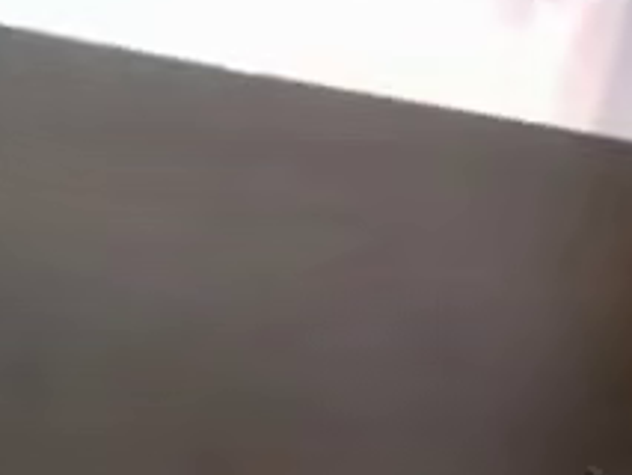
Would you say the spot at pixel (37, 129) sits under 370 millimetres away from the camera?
no
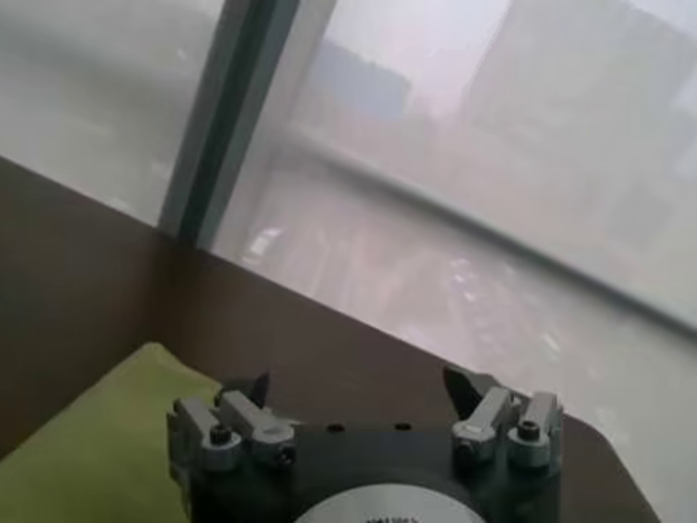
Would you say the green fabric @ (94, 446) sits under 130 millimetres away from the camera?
no
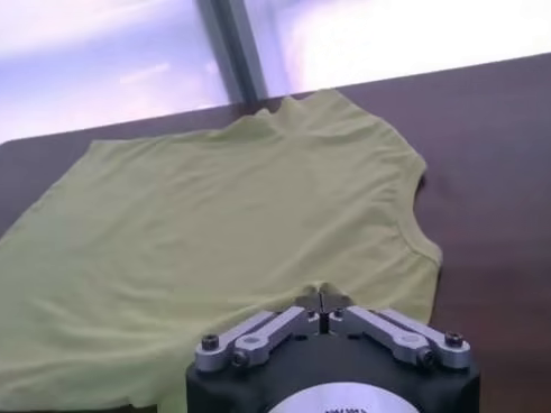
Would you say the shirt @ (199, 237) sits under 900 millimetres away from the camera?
yes
